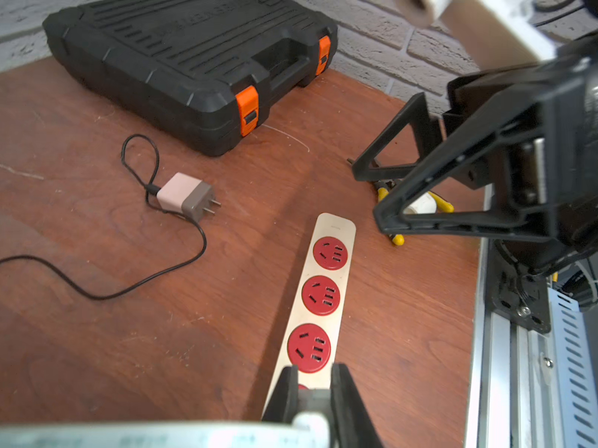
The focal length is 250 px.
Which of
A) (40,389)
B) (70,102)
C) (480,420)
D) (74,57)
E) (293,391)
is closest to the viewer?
(293,391)

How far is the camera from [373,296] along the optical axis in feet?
0.859

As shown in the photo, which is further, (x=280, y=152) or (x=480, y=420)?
(x=280, y=152)

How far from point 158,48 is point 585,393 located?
0.594 m

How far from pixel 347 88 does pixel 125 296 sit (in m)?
0.472

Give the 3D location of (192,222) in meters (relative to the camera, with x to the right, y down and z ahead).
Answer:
(-0.111, -0.001, 0.273)

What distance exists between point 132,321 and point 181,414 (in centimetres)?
8.4

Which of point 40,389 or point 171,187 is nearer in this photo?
point 40,389

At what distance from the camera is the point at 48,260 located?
0.803ft

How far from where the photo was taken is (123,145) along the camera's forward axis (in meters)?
0.299

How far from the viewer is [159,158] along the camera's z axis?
0.317m

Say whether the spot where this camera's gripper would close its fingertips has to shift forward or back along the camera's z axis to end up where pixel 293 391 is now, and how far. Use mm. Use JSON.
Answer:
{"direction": "back", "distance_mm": 21}

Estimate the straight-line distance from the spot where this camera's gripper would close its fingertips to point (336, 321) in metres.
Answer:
0.124

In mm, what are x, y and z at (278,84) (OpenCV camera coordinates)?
(-28, -182, 358)

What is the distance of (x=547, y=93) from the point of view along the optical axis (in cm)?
10.2

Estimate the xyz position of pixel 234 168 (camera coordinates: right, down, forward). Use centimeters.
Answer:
(-8.1, -6.6, 33.1)

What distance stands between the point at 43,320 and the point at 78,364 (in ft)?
0.160

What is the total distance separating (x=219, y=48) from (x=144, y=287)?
0.288 metres

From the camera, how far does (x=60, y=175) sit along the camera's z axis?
0.296 meters

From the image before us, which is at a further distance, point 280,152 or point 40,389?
point 280,152

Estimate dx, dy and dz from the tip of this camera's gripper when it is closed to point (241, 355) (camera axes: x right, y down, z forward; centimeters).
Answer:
(-5.6, 5.4, 12.5)

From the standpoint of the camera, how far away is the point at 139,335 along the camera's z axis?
0.219 m

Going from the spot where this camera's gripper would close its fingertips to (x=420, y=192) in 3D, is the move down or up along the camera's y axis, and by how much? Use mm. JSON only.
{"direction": "up", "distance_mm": 69}

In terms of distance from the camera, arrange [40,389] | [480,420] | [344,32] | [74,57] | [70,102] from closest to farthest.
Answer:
[40,389] < [480,420] < [74,57] < [70,102] < [344,32]

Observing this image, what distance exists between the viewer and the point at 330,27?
0.441 m

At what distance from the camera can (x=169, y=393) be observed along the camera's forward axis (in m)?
0.200

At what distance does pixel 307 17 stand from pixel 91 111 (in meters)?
0.363
